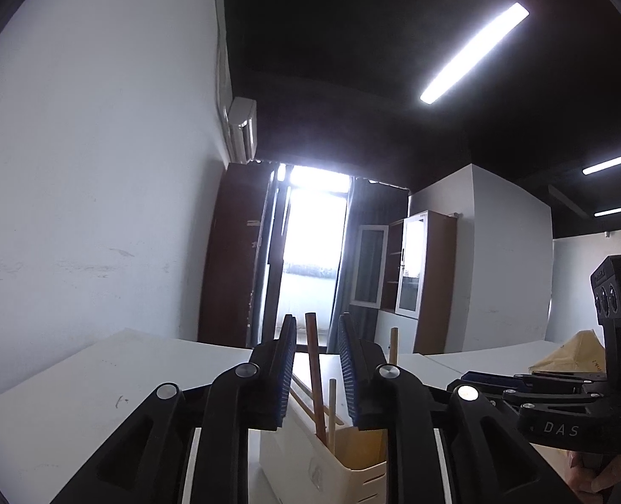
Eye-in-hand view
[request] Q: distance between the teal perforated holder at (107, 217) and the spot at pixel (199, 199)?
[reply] I don't see any teal perforated holder in this image.
